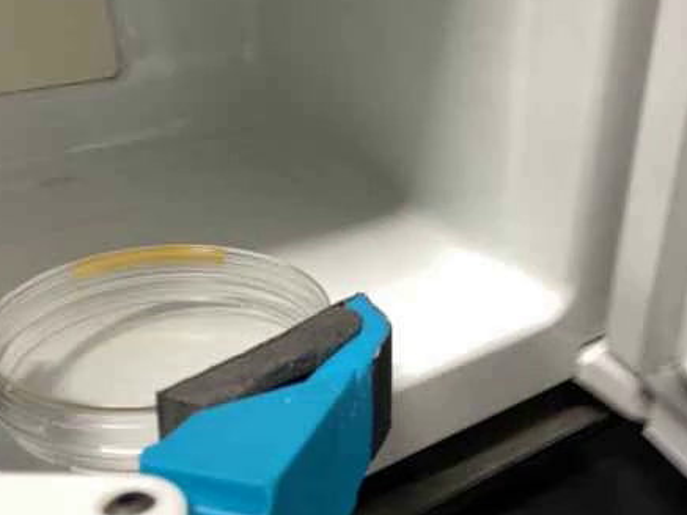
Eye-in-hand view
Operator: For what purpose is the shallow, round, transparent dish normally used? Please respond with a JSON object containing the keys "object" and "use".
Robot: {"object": "petri dish", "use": "holding and culturing samples such as cells or microorganisms in a laboratory"}
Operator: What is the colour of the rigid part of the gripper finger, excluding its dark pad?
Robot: Bright blue
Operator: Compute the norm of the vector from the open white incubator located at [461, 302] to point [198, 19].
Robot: 252 mm
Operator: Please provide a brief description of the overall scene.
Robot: A gripper with a dark pad is positioned at a clear round dish in front of or inside an open, pale-walled chamber. A bright patch of light falls on the chamber floor, and part of what appears to be an open door is visible at the right.
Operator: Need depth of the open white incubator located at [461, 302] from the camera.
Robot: 293 mm
